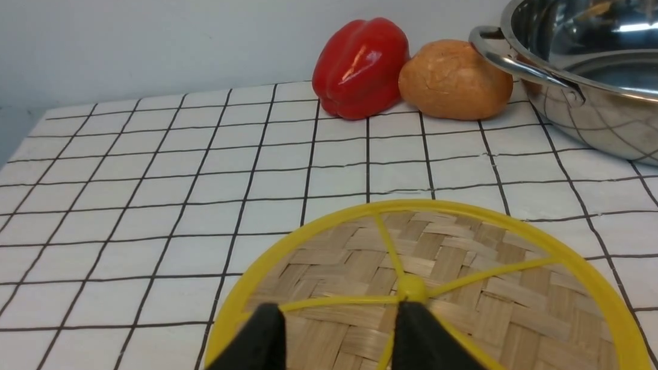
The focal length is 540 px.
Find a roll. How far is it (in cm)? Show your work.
Position in the image: (454, 79)
Edges: (399, 74), (513, 85)
Size in pixels = √((513 − 399)² + (85 − 74)²) = 115 px
True size ≈ 9.0 cm
Depth = focal length × true size / size in pixels = 540 × 9.0 / 115 = 42.3 cm
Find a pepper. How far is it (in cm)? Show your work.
Position in the image: (362, 65)
Edges: (350, 120), (371, 19)
Size in pixels = √((371 − 350)² + (120 − 19)²) = 103 px
True size ≈ 8.5 cm
Depth = focal length × true size / size in pixels = 540 × 8.5 / 103 = 44.6 cm
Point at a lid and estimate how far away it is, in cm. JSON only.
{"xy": [481, 296], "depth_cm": 26.9}
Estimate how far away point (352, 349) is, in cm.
25.5
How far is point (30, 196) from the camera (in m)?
0.437
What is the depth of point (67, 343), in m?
0.312
